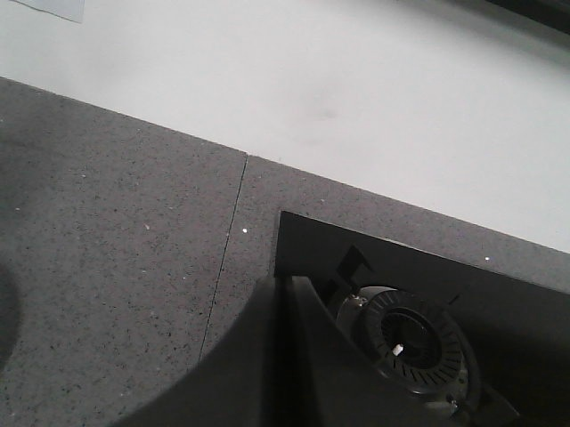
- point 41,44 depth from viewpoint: 55.2 centimetres
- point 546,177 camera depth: 62.6 centimetres
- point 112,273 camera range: 43.3 centimetres
